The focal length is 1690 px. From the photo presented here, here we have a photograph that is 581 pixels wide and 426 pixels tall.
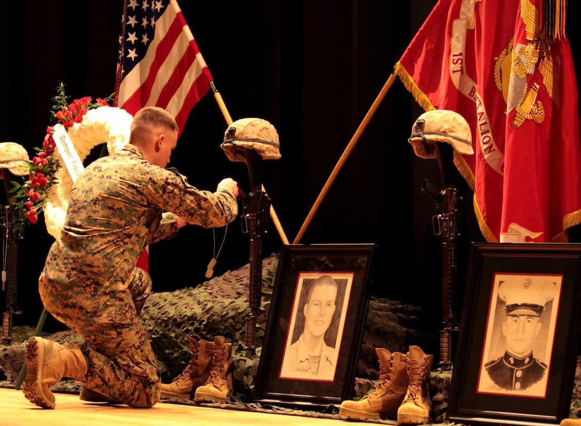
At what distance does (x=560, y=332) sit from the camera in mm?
5365

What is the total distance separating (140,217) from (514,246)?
143 centimetres

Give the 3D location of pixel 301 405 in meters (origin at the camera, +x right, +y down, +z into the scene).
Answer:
(0.04, 0.71, 6.21)

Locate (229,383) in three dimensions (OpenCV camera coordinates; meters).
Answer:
(-0.24, 0.68, 6.73)

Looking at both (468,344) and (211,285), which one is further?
(211,285)

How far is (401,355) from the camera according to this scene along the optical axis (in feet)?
19.4

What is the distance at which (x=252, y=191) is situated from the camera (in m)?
6.96

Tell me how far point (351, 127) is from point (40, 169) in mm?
2176

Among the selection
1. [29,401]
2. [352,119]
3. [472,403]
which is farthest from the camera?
[352,119]

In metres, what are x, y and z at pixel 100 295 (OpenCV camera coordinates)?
(-0.68, 0.30, 6.07)

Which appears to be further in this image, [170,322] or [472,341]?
[170,322]

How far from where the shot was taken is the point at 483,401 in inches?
213

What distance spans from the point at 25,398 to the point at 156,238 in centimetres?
80

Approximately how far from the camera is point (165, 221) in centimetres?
668

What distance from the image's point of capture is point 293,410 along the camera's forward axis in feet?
20.4

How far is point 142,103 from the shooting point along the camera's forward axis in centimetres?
969

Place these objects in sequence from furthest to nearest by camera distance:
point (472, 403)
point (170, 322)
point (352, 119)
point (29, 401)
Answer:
point (352, 119) > point (170, 322) > point (29, 401) > point (472, 403)

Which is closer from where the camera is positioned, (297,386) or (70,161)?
(297,386)

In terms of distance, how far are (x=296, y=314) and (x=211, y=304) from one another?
1336mm

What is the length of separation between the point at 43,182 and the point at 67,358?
7.68 feet

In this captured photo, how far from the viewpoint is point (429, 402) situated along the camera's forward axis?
5.68m

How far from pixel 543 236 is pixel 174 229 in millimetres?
1449

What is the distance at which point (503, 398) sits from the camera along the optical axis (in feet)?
17.6
